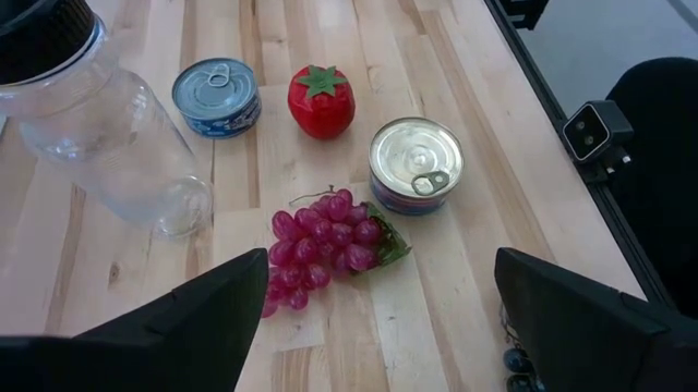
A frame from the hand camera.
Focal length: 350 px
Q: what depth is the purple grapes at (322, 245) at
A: 10.8 inches
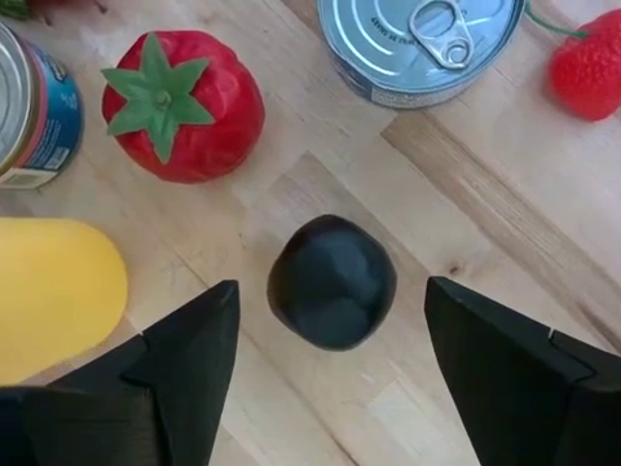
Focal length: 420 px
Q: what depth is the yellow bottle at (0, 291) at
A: 5.6 inches
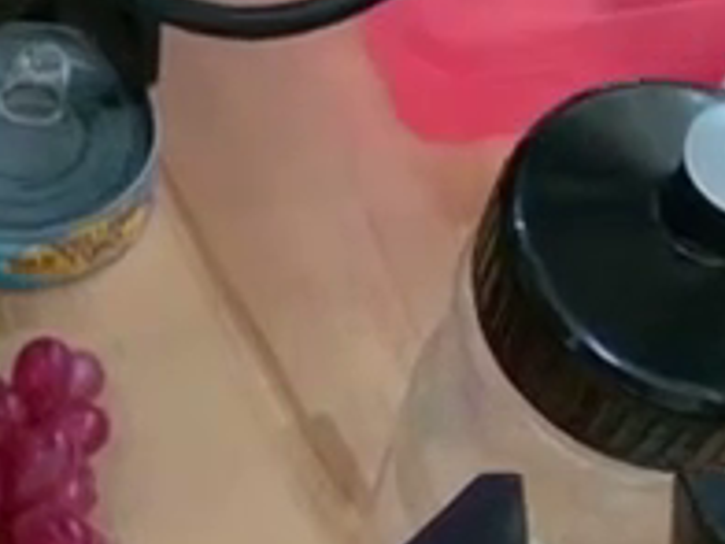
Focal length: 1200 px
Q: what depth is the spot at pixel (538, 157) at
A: 7.6 inches
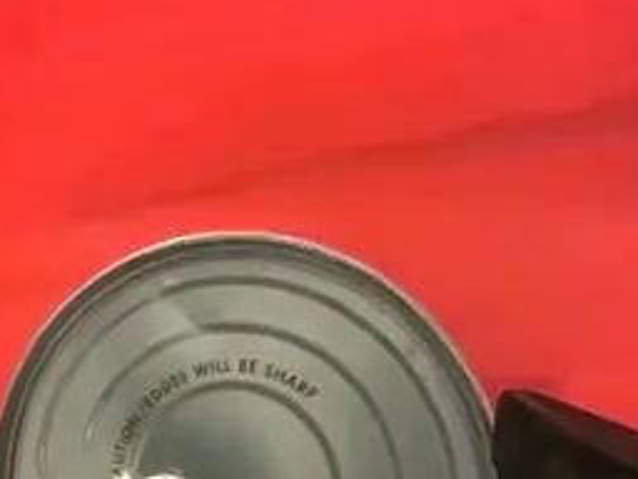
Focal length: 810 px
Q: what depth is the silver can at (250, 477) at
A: 4.8 inches
